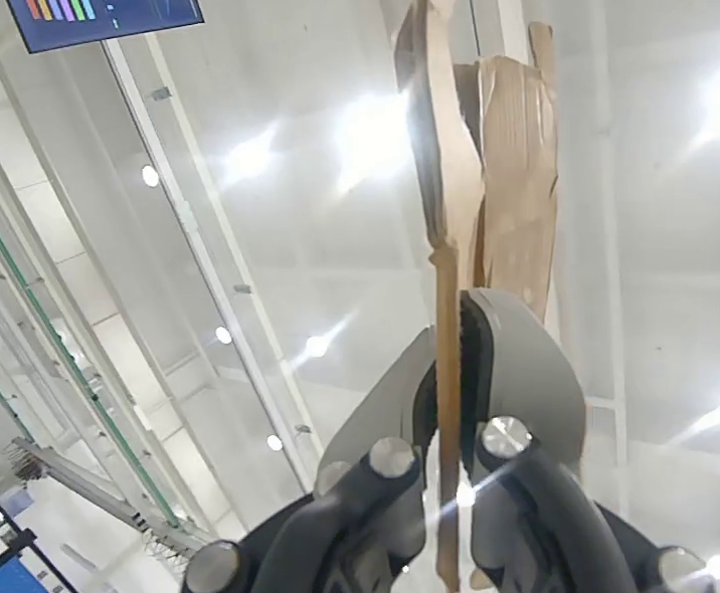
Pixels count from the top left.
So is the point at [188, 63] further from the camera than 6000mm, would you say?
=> Nope
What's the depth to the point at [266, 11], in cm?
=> 353.1cm
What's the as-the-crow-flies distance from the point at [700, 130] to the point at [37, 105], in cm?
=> 533.1cm
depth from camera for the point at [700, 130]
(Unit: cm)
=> 274.8cm
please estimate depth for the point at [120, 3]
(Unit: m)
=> 2.719m
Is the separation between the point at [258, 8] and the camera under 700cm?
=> Yep
